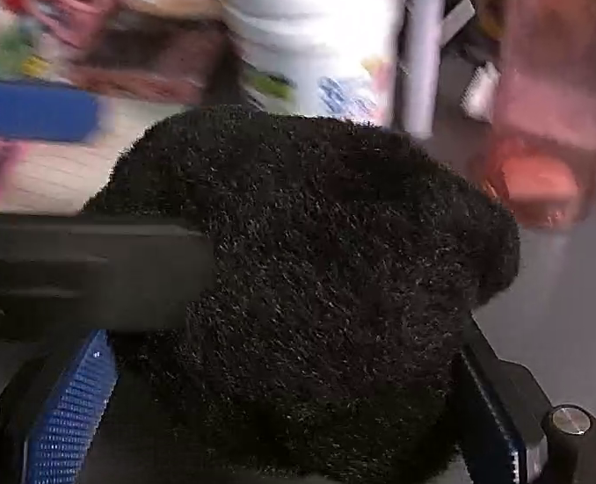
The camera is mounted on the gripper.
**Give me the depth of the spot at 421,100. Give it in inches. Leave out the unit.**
9.6

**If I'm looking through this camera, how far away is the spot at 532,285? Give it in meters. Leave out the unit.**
0.197

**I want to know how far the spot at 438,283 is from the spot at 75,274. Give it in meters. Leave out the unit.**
0.064

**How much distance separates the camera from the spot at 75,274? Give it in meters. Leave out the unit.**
0.071

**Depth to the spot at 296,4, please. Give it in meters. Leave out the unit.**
0.174

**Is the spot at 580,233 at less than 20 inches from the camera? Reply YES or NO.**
YES

